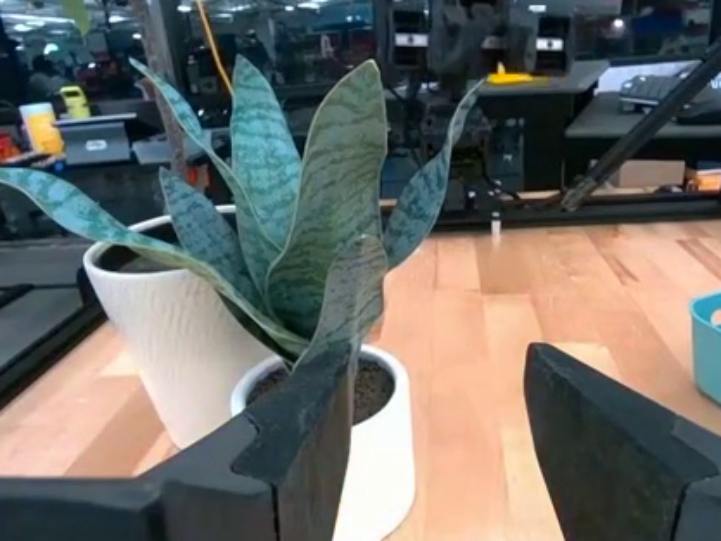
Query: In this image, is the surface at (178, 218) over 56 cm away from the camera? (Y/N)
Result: N
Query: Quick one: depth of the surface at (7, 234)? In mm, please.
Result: Depth: 3674 mm.
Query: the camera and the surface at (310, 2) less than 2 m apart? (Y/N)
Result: N
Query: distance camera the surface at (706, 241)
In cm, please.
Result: About 63.8 cm from the camera.
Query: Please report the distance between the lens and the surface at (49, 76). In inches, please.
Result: It's roughly 124.7 in from the lens.
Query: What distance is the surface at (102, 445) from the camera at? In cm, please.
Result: That's 38.9 cm.
